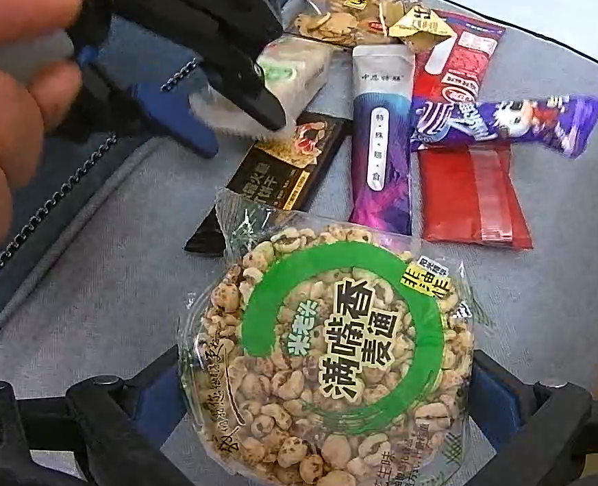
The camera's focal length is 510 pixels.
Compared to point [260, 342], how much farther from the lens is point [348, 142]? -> Something like 181 millimeters.
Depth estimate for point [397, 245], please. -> 128 millimeters.
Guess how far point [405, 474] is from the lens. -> Estimated at 110 millimeters.
